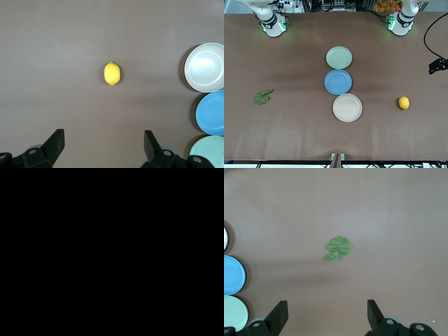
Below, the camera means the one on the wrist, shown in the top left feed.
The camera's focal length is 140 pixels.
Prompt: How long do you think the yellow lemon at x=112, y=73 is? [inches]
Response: Taking its longest dimension, the yellow lemon at x=112, y=73 measures about 3.6 inches.

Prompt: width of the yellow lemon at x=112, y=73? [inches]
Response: Edge to edge, the yellow lemon at x=112, y=73 spans 2.5 inches.

